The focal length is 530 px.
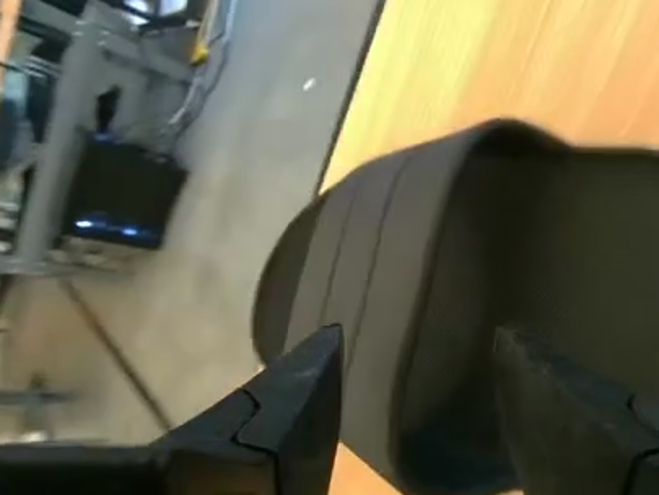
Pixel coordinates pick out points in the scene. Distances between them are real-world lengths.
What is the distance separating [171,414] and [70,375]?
1.343 metres

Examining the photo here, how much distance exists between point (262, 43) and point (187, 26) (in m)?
0.717

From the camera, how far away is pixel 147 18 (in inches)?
118.78

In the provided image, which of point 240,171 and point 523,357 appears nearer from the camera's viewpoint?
point 523,357

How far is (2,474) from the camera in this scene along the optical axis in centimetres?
3.7

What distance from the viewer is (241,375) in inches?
80.50

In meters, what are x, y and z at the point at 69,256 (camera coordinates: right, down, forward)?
(-1.361, 0.049, 2.883)

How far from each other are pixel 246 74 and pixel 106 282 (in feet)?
5.171

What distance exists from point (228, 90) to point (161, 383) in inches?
55.43

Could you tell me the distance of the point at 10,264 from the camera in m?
2.620

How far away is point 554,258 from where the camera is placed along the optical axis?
0.295m

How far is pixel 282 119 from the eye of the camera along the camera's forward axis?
216.2 cm

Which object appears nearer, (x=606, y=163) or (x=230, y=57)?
(x=606, y=163)

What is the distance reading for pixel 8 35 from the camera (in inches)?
94.19

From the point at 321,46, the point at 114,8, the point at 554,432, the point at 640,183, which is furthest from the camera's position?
the point at 114,8

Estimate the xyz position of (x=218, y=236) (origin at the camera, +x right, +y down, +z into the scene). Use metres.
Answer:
(-0.479, -0.045, 2.365)

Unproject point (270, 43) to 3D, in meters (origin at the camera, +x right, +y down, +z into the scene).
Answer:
(-0.250, -0.891, 2.344)

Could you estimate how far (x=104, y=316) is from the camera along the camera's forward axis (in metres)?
3.165

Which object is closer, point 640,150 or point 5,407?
point 640,150

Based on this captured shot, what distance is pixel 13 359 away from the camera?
439.7cm

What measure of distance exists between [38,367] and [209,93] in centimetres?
249.3

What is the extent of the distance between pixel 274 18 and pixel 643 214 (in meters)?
2.360

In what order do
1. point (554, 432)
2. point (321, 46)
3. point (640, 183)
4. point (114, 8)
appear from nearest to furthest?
point (554, 432), point (640, 183), point (321, 46), point (114, 8)
